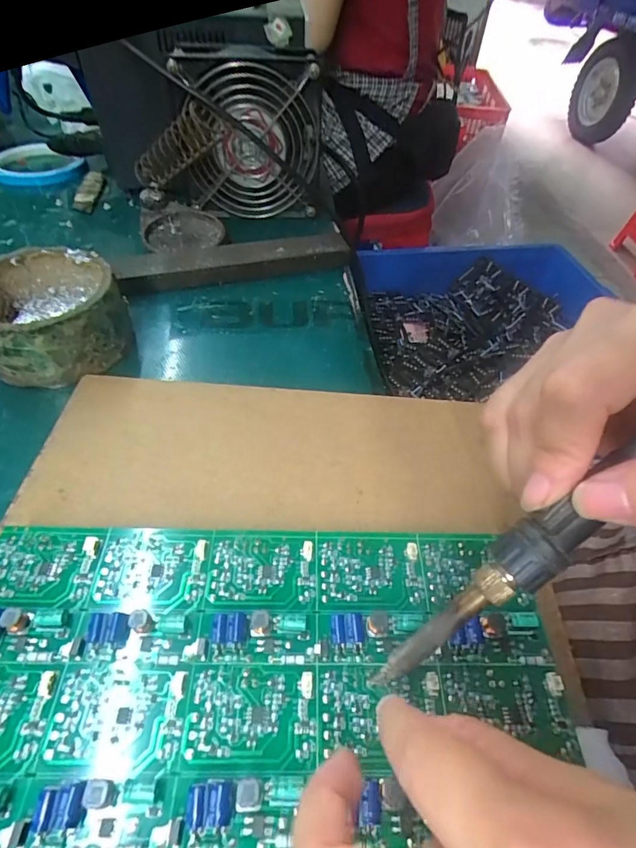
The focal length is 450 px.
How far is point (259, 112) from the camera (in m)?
0.348
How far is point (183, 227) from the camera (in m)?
0.370
